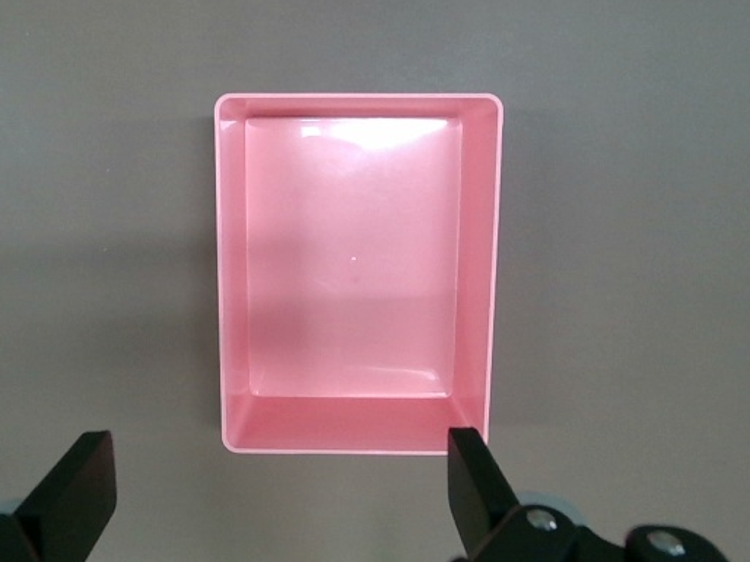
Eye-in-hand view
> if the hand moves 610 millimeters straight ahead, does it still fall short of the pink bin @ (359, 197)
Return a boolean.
false
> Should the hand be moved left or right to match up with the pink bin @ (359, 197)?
right
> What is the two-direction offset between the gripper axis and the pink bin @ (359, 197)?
right 57 millimeters; up 47 millimeters
